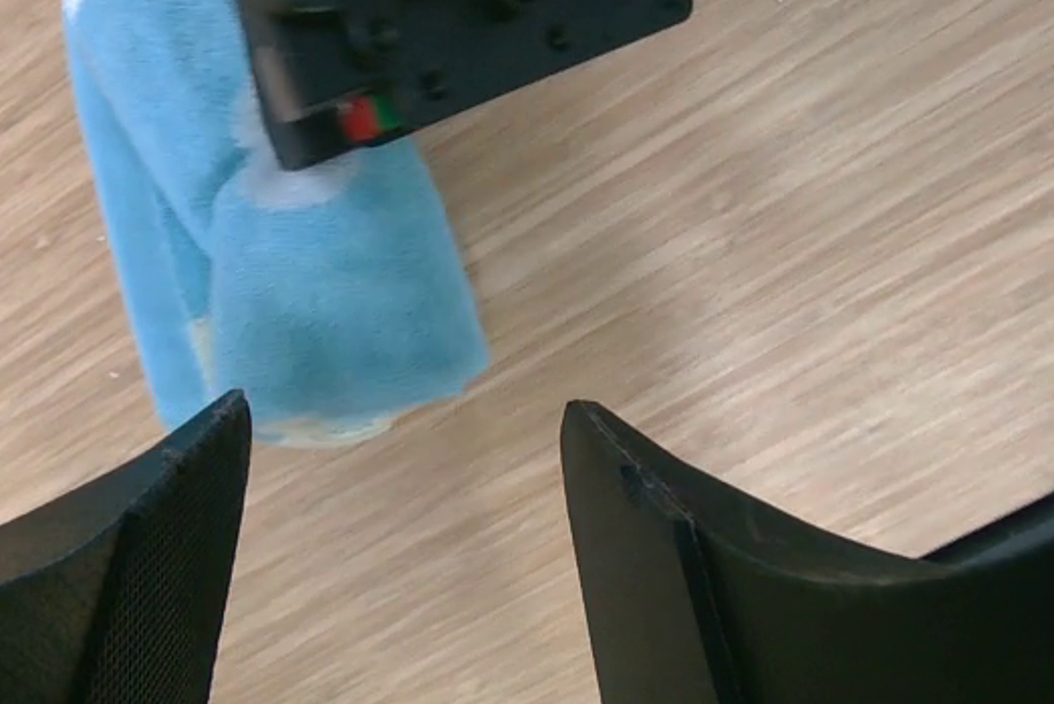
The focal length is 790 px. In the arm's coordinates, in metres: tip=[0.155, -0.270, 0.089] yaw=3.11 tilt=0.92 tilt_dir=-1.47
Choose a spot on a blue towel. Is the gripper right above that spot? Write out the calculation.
Blue towel: at (311, 291)
Going straight down, the gripper lands at: (462, 398)
Error right in the image ≈ -0.028 m
Error up in the image ≈ 0.027 m
Image right, in the arm's axes = (cos(yaw), sin(yaw)) = (cos(3.11), sin(3.11)) = (-1.000, 0.032)
Image up, in the arm's axes = (-sin(yaw), cos(yaw)) = (-0.032, -1.000)
Move = error right × image right + error up × image up = -0.028 × (-1.000, 0.032) + 0.027 × (-0.032, -1.000) = (0.027, -0.028) m
New position = tip + move = (0.155, -0.270) + (0.027, -0.028) = (0.182, -0.298) m
Length of the move = √(0.027² + (-0.028)²) = 0.039 m
Lined up (within 0.02 m)? 0.039 ≥ 0.02, so no
